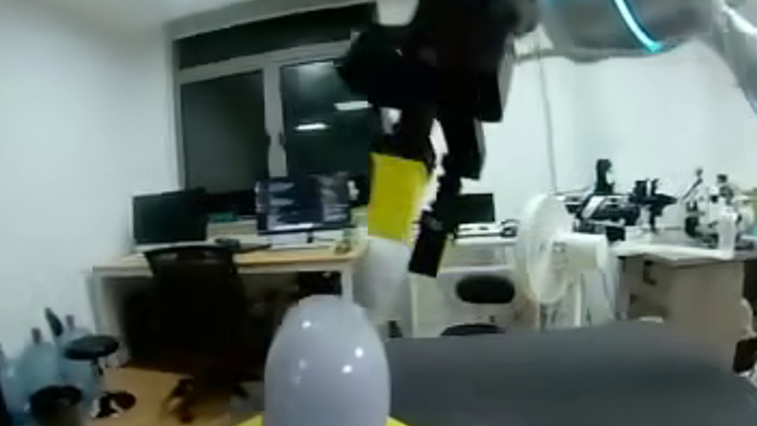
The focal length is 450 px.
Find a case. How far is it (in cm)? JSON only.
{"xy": [325, 407], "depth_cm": 8.0}
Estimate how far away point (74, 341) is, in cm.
211.5
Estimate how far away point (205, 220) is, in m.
2.88
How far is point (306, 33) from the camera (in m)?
3.10
